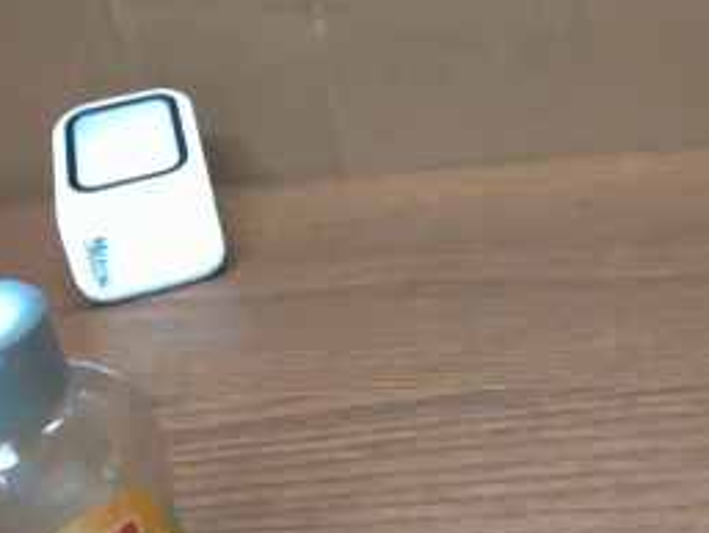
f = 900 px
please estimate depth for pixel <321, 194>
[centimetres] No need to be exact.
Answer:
63 centimetres
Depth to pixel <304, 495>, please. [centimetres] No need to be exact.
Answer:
37 centimetres
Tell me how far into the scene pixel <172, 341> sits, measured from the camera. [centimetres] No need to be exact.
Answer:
50 centimetres
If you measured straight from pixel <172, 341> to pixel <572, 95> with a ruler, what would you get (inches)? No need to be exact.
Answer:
12 inches
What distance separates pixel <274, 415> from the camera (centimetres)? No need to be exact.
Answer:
42 centimetres
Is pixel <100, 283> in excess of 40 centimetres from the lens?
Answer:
yep
